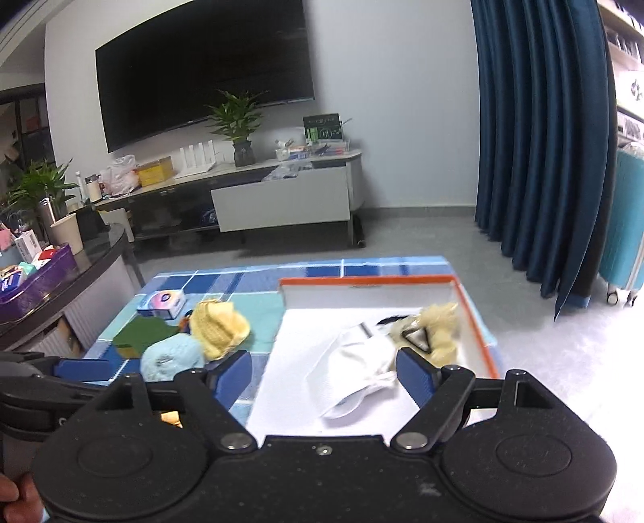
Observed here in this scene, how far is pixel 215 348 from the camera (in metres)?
0.337

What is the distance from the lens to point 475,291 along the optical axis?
1.059m

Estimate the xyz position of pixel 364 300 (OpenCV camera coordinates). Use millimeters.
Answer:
(51, 24, 388)

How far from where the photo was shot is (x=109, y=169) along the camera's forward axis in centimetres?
129.7

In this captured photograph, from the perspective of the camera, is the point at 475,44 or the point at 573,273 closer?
the point at 573,273

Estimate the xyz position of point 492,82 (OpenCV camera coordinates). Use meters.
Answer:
(0.820, -0.976, 1.052)

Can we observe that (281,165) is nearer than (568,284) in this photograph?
No

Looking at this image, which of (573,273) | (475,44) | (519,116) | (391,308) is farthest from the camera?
(475,44)

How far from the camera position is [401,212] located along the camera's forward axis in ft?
5.659

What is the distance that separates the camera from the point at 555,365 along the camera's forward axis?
67.6 cm

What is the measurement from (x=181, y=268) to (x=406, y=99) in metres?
1.512

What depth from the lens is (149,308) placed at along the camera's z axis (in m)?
0.419

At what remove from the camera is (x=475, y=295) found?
1035 millimetres

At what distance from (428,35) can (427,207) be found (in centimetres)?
105.0

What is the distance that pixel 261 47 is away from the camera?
1.181m

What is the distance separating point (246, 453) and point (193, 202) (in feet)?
5.379

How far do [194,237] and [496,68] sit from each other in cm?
185.5

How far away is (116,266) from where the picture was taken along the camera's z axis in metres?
0.725

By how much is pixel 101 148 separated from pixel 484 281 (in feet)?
8.068

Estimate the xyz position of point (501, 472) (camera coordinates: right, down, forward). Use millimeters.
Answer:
(33, 36, 41)

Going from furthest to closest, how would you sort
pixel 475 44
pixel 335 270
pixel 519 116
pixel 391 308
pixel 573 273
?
pixel 475 44, pixel 519 116, pixel 573 273, pixel 335 270, pixel 391 308

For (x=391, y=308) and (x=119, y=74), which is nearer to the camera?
(x=391, y=308)

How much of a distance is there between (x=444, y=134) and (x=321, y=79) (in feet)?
2.417
